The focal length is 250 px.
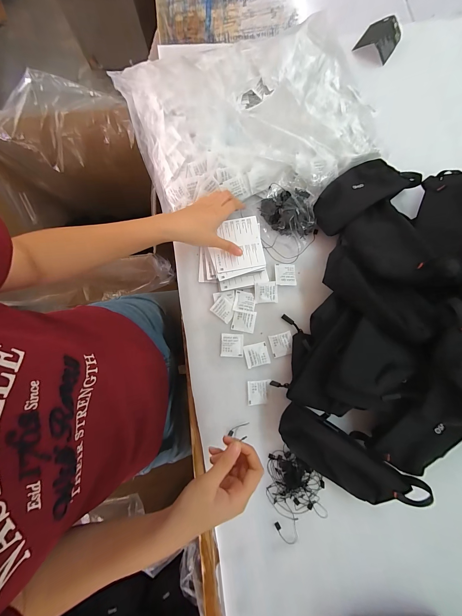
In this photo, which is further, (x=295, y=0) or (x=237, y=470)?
(x=295, y=0)

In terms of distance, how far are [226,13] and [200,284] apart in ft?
2.272

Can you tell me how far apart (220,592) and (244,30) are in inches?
44.29

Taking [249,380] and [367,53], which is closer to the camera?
[249,380]

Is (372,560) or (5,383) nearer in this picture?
(5,383)

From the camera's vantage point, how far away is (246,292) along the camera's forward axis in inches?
18.38

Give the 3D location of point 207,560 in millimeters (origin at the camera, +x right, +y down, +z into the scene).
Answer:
(-37, 397, 390)

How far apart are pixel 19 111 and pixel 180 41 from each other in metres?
0.528

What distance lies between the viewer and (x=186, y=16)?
610 millimetres

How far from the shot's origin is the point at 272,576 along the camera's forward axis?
1.198ft

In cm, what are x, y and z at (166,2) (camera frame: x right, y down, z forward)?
(-15.9, -75.4, 61.3)

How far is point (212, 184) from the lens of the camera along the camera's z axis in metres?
0.453

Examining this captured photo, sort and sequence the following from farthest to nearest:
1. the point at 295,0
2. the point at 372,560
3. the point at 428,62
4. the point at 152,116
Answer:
the point at 295,0
the point at 428,62
the point at 152,116
the point at 372,560

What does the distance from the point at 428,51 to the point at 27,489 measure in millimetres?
998

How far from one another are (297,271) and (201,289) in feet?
0.612

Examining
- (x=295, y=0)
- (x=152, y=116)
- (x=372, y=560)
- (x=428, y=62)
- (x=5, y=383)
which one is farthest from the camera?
(x=295, y=0)

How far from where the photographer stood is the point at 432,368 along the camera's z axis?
13.17 inches

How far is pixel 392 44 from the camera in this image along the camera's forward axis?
0.573 metres

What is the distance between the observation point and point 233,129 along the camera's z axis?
17.61 inches

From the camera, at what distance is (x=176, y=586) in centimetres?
68.3

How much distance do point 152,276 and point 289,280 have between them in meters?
0.503

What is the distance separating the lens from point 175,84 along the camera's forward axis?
0.472m

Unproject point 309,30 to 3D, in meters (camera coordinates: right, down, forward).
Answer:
(0.159, -0.560, 0.502)
